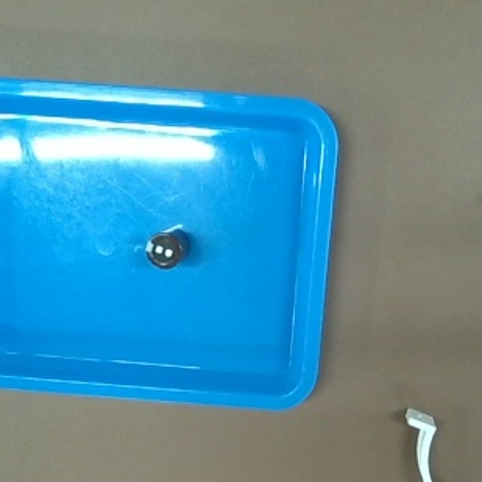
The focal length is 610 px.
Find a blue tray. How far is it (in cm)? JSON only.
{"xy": [60, 175], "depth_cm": 52.2}
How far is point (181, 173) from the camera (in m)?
0.52
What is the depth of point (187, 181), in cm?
52.1
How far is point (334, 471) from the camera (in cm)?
58.6
